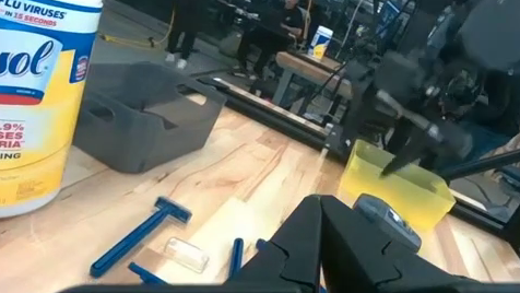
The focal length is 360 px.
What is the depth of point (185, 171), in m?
0.456
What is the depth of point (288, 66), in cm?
181.7
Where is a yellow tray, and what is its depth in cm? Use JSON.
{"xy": [414, 190], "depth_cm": 58.7}
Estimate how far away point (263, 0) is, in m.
3.807
